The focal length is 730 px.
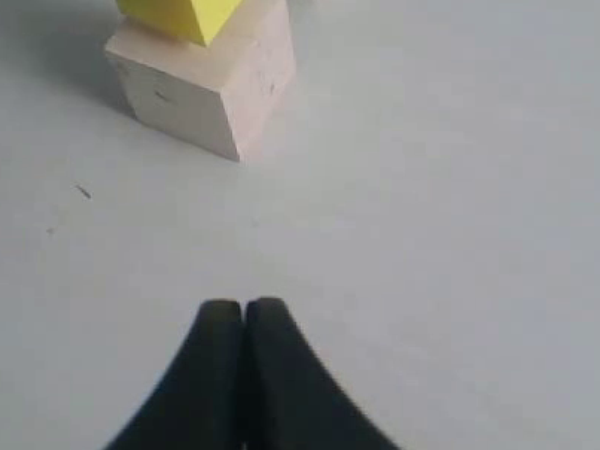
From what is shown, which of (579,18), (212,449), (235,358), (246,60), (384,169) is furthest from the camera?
(579,18)

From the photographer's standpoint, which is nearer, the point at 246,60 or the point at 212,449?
the point at 212,449

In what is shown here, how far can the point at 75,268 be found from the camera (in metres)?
0.439

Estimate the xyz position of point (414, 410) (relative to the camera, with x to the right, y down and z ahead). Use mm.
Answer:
(56, 92, 387)

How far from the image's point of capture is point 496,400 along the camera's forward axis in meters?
0.386

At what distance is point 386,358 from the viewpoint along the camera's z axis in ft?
1.313

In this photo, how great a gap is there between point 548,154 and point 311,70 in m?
0.155

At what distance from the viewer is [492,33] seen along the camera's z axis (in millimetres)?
486

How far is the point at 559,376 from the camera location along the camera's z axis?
38.9cm

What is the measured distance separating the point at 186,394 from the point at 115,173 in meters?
0.396

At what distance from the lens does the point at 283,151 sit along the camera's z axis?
0.461 metres

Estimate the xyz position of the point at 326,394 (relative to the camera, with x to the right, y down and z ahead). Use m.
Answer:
(0.003, 0.020, 0.089)

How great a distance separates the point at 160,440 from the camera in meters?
0.078

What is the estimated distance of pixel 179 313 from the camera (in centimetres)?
42.1

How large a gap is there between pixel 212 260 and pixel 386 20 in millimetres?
206

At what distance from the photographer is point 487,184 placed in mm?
439

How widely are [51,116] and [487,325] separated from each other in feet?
1.014

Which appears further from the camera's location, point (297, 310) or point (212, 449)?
point (297, 310)

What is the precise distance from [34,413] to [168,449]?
0.362 meters

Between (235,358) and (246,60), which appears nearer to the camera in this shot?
(235,358)

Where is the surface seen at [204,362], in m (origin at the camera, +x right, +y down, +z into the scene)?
(-0.012, 0.017, 0.095)

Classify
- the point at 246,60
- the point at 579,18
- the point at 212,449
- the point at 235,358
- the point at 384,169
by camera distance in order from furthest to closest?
the point at 579,18 > the point at 384,169 > the point at 246,60 > the point at 235,358 > the point at 212,449

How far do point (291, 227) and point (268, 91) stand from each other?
88mm
